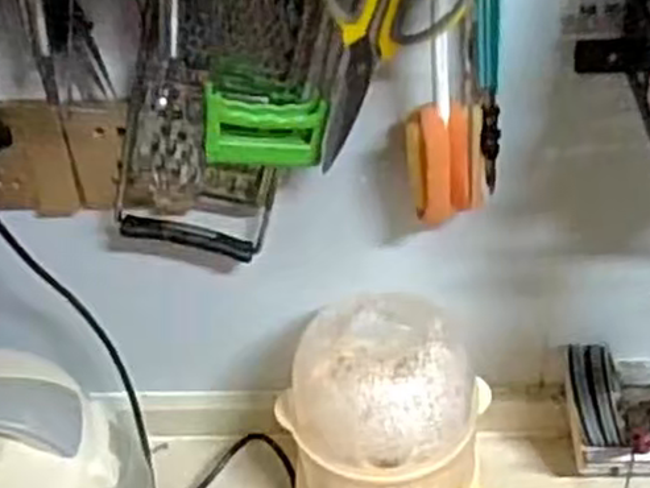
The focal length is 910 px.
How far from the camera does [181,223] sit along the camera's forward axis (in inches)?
27.02

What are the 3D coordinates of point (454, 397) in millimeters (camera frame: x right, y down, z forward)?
(90, 106, 631)

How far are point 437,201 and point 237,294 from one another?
27.4 centimetres

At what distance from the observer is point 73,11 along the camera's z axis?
1.943ft

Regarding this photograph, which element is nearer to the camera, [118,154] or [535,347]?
[118,154]

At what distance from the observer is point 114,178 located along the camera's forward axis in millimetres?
668

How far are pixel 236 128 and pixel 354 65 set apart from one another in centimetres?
9.0

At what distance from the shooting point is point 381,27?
1.782 ft

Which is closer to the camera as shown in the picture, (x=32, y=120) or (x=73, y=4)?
(x=73, y=4)

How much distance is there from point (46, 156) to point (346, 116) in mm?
229

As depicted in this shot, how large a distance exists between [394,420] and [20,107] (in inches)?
13.19

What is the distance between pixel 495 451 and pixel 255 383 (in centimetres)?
22.2

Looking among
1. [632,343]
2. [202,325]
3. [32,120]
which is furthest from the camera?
[202,325]

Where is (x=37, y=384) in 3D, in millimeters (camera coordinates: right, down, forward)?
(-185, 90, 613)

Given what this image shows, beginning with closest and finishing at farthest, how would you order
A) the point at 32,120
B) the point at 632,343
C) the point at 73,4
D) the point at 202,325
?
the point at 73,4 < the point at 32,120 < the point at 632,343 < the point at 202,325

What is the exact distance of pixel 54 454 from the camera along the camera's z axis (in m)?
0.575

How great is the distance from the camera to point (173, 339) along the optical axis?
2.732 ft

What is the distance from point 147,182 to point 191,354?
0.753 feet

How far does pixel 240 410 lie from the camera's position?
0.822m

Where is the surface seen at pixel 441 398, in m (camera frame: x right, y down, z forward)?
(0.079, 0.106, 0.621)

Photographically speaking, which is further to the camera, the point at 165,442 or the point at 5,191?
the point at 165,442

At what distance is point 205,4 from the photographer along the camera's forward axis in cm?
57.2

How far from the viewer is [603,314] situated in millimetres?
743
